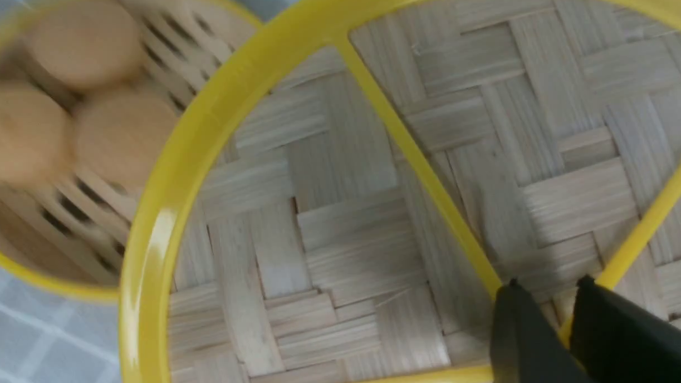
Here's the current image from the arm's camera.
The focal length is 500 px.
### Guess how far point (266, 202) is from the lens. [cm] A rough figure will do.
20 centimetres

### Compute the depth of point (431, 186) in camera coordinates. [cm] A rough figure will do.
19 centimetres

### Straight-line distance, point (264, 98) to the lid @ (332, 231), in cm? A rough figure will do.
6 centimetres

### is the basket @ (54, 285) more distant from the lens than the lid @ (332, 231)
yep

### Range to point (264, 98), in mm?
213 millimetres

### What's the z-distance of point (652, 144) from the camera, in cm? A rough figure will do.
18 centimetres

